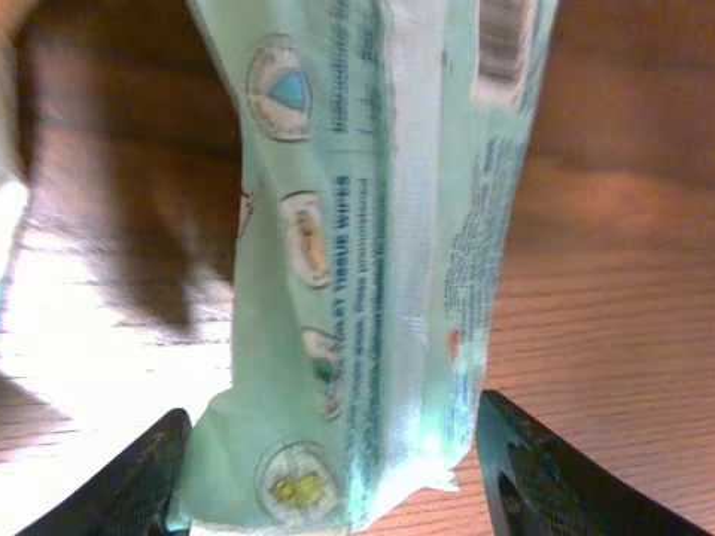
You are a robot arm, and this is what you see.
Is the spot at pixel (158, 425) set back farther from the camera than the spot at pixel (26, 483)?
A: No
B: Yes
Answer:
A
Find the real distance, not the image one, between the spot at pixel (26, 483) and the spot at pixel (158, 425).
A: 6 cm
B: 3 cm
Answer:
A
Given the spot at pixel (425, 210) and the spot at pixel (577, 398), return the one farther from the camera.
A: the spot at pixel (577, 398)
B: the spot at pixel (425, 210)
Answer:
A
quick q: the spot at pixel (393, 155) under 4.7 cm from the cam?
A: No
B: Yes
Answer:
A
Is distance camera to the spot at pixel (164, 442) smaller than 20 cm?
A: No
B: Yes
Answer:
B
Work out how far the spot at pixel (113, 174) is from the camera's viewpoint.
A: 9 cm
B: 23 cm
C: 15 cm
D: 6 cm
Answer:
A
